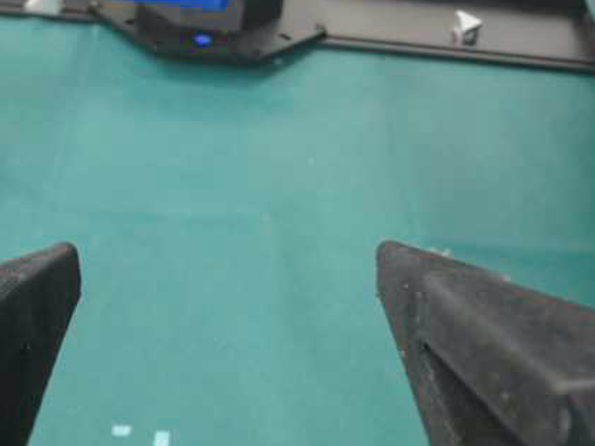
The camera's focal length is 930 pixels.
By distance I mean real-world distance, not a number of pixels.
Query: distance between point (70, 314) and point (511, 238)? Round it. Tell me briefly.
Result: Straight line: 20 inches.
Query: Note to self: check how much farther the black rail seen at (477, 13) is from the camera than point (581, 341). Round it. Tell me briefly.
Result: Just about 28 inches.
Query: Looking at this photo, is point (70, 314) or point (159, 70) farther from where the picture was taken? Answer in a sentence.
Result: It's point (159, 70).
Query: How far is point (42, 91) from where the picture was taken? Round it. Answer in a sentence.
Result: I'd estimate 26 inches.
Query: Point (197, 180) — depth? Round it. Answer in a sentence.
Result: Its depth is about 24 inches.
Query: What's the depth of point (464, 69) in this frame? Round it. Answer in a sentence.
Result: It's about 30 inches away.
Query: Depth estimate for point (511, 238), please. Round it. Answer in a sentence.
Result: Its depth is about 24 inches.
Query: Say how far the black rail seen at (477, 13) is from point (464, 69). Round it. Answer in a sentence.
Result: That's roughly 4 inches.
